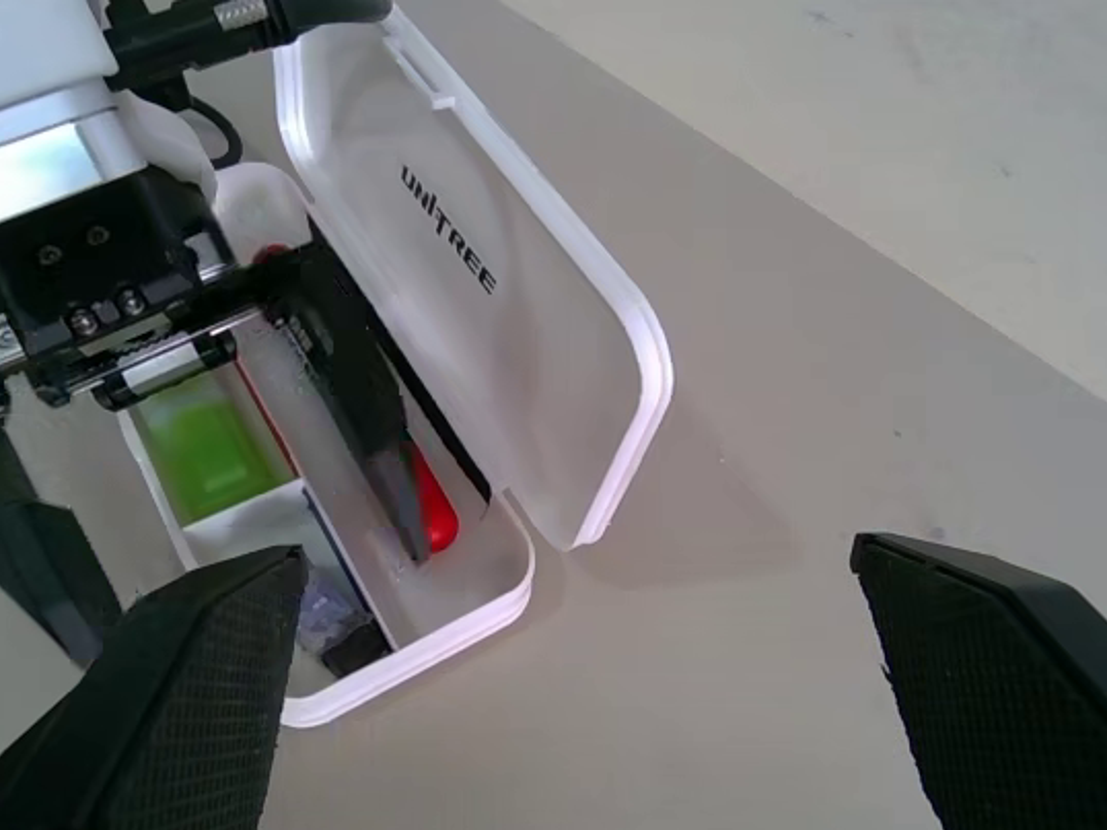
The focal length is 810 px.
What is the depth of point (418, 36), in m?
0.19
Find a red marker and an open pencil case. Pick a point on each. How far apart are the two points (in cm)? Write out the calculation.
Red marker: at (431, 501), depth ~ 23.4 cm
Open pencil case: at (492, 270), depth ~ 20.5 cm
Offset across the image ~ 6.2 cm
Depth offset = 23.4 - 20.5 = 2.9 cm
Straight-line distance = sqrt(offset across the image**2 + depth offset**2) = sqrt(6.2**2 + 2.9**2) = 6.8 cm
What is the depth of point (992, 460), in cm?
28.9
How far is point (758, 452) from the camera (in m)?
0.28
